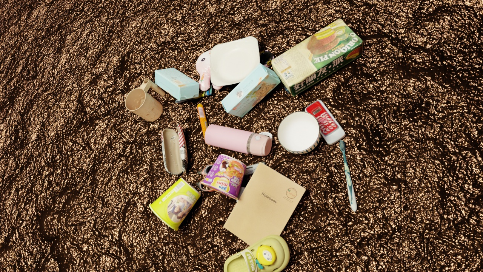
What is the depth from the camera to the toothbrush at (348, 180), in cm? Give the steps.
Opposite edges: (341, 140), (354, 211)
Actual span across the line of sight: about 18.6 cm
Span in the image = sqrt((354 - 341)^2 + (211 - 140)^2) = 72 px
Focal length: about 350 px
Distance from the camera = focal length * actual span / span in the image = 350 * 18.6 / 72 = 90.4 cm
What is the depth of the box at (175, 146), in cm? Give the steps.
Opposite edges: (178, 124), (183, 172)
Actual span across the line of sight: about 15.5 cm
Span in the image = sqrt((183 - 178)^2 + (172 - 124)^2) = 48 px
Distance from the camera = focal length * actual span / span in the image = 350 * 15.5 / 48 = 113.0 cm
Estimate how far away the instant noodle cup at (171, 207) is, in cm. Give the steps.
Opposite edges: (190, 185), (161, 220)
Actual span across the line of sight: about 13.5 cm
Span in the image = sqrt((190 - 161)^2 + (220 - 185)^2) = 45 px
Distance from the camera = focal length * actual span / span in the image = 350 * 13.5 / 45 = 105.0 cm
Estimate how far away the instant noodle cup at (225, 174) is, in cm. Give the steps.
Opposite edges: (198, 183), (238, 194)
Actual span across the line of sight: about 11.4 cm
Span in the image = sqrt((238 - 198)^2 + (194 - 183)^2) = 41 px
Distance from the camera = focal length * actual span / span in the image = 350 * 11.4 / 41 = 97.3 cm
